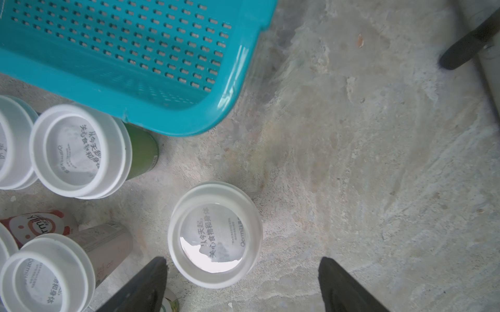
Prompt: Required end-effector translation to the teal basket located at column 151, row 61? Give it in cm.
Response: Left 10.3cm, then up 9.7cm, then forward 16.0cm

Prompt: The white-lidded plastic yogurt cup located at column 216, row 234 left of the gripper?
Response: Yes

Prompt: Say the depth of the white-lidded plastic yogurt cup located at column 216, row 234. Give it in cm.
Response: 14.7cm

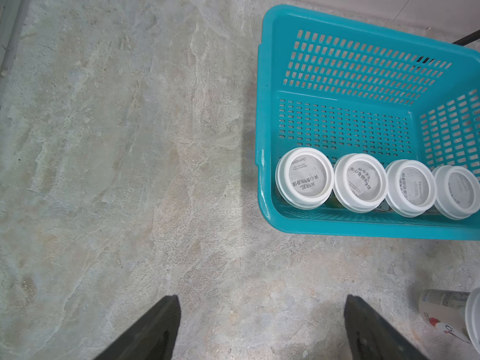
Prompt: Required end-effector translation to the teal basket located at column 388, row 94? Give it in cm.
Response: Right 21.6cm, then up 6.6cm, then forward 31.8cm

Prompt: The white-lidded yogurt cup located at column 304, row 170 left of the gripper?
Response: No

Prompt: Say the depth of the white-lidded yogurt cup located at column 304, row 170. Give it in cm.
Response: 24.6cm

